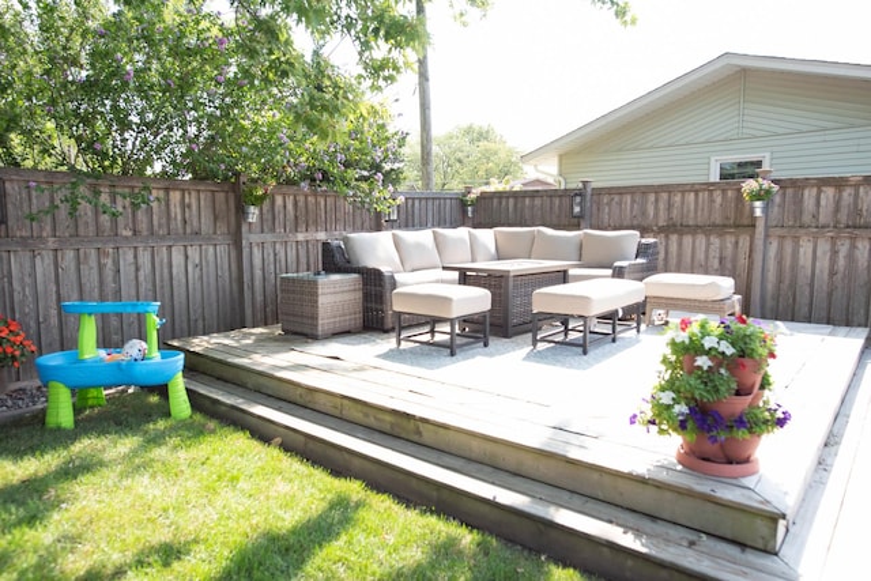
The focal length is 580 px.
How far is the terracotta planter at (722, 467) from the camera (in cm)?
227.1
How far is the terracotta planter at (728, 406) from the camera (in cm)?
218.8
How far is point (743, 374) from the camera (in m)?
2.189
